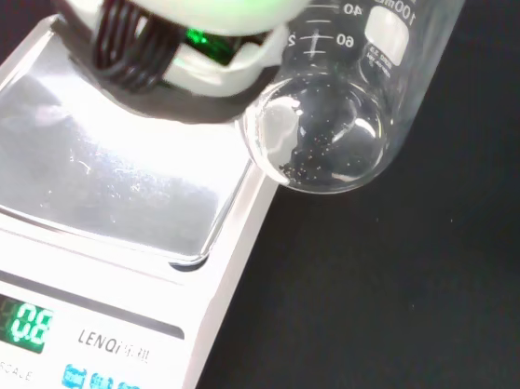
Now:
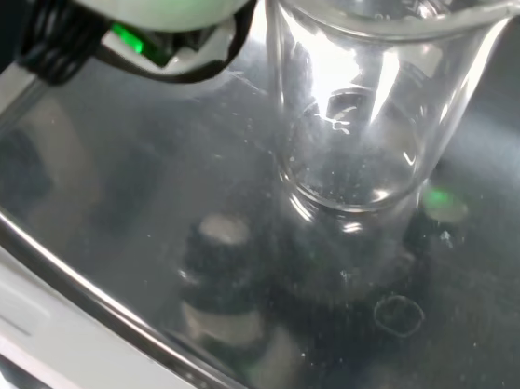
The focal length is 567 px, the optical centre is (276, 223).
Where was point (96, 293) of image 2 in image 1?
[10, 211]
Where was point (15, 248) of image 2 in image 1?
out of view
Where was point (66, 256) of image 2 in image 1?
out of view
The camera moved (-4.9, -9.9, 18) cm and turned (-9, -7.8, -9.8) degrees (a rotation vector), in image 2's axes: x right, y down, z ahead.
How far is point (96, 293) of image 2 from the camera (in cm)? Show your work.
Same point in image 1: (10, 211)
Lens distortion: small
With the camera's turn undone = (10, 211) rotated by (9, 7.8, 9.8) degrees = (107, 86)
Parallax in y = 86 - 293 = -207 px
Pixels from centre = 86 - 223 = -137 px
Depth = (focal length * move down - pixels from centre * move ahead) / parallax = (567 * (-9.9) - (-137) * 18) / (-207) = (-5613.3 - (-2466)) / (-207) = -3147.3 / (-207) = 15.2 cm
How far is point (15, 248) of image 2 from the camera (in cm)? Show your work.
Same point in image 1: out of view, so can't triangulate
Depth ~ 15.7 cm
